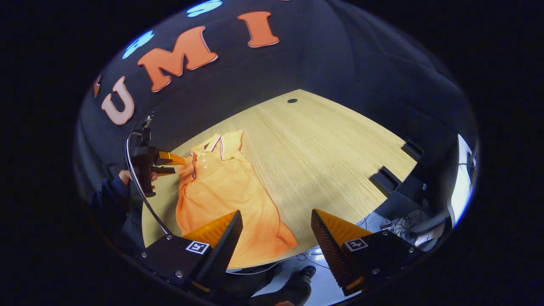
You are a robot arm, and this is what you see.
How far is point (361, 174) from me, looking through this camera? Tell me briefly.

The depth of point (361, 174) is 24.5 cm.

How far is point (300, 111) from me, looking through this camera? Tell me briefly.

The depth of point (300, 111) is 48.7 cm.

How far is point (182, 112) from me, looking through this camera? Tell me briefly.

The depth of point (182, 112) is 51.3 cm.

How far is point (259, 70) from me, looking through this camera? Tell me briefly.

The depth of point (259, 70) is 49.9 cm.

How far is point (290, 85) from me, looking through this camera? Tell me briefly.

The depth of point (290, 85) is 61.3 cm.

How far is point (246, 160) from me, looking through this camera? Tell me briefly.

The depth of point (246, 160) is 36.1 cm.

